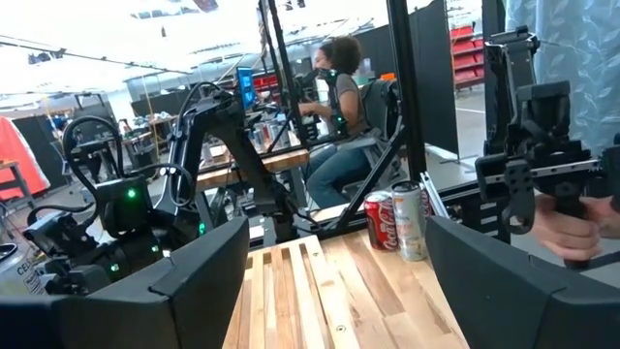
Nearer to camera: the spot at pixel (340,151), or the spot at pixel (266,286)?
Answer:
the spot at pixel (266,286)
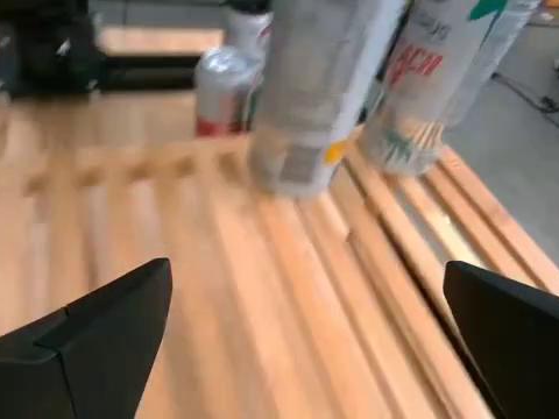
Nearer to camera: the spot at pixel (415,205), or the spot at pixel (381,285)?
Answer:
the spot at pixel (381,285)
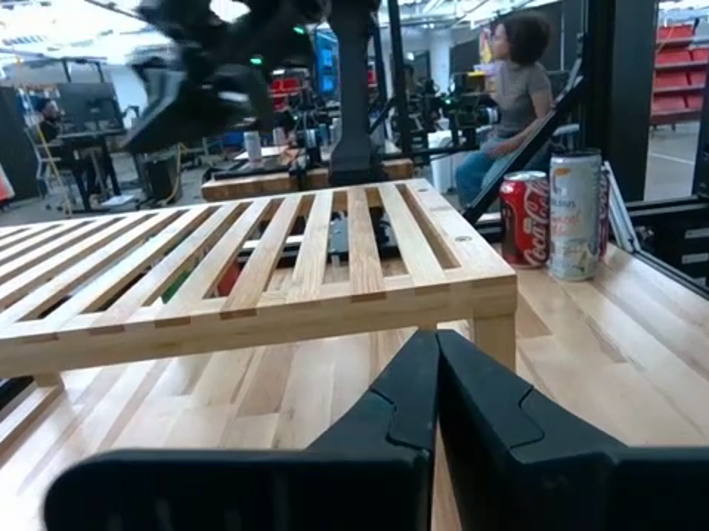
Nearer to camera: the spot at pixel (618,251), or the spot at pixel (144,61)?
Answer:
the spot at pixel (144,61)
